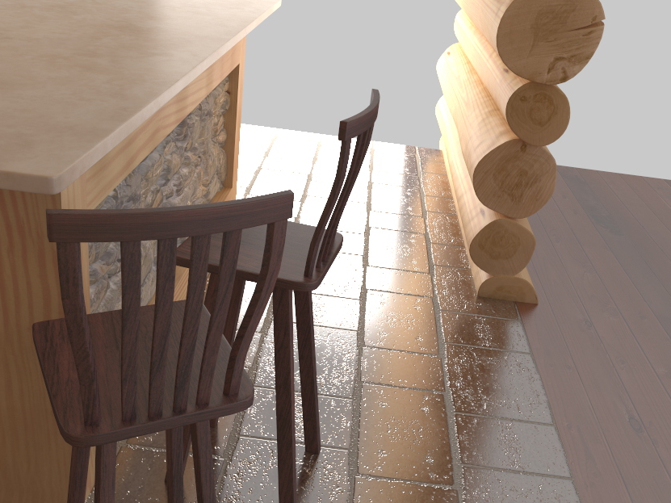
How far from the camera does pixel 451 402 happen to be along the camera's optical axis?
2.96 m

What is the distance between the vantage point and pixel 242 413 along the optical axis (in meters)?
2.75

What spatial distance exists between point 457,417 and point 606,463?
1.90 ft

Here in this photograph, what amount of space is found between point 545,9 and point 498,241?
1.16m

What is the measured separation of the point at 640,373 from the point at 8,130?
113 inches

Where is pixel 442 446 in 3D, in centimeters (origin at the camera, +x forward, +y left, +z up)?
(270, -40, -73)

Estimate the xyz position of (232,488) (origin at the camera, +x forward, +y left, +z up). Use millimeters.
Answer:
(2403, 343, -785)

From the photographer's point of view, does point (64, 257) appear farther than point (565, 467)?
No

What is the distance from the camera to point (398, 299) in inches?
145

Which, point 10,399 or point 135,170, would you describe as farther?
point 135,170

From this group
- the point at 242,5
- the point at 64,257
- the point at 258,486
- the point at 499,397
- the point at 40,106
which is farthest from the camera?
the point at 242,5

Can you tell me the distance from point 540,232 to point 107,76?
3.34 metres

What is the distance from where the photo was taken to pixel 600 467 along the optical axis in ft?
8.85

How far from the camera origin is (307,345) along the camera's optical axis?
2.37 m

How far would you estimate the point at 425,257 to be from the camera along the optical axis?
4.17 metres

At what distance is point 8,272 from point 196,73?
901 mm

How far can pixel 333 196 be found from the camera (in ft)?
5.99

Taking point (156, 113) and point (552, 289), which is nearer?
point (156, 113)

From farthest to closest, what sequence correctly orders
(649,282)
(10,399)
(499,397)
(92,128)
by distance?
(649,282)
(499,397)
(10,399)
(92,128)

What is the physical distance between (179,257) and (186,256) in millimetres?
20

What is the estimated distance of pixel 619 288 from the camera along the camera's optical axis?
410 centimetres

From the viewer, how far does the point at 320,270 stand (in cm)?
202

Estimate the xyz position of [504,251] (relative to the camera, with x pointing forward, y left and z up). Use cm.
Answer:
(370, -87, 0)
